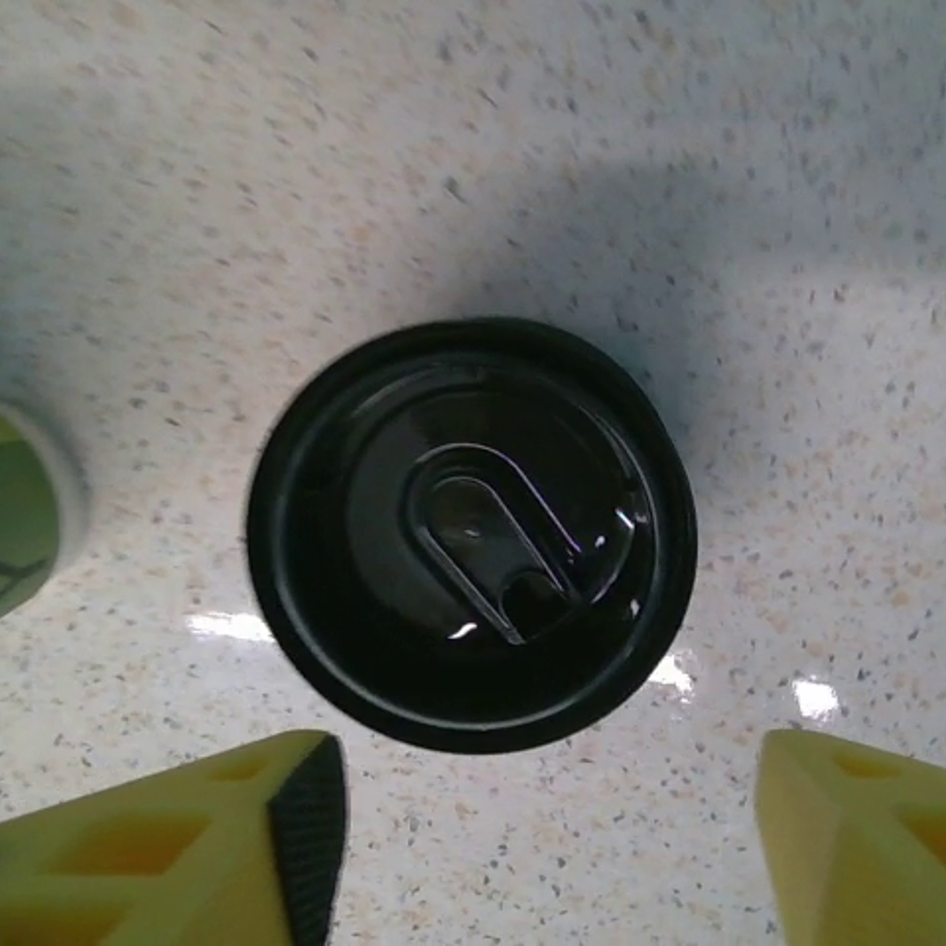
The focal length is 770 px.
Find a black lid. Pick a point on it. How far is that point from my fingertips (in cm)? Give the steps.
Where the fingertips would meet: at (546, 767), depth ≈ 9.3 cm
Black lid: at (473, 507), depth ≈ 17.6 cm
Forward = object depth - fingertip depth = 17.6 - 9.3 = 8.3 cm
Right of the fingertips ≈ -1.5 cm
Down from the fingertips ≈ -2.9 cm
Straight-line distance = √(forward² + right² + down²) = √(8.3² + (-1.5)² + (-2.9)²) = 8.9 cm
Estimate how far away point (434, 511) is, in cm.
17.8
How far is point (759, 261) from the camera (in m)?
0.187
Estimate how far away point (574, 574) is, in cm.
17.1
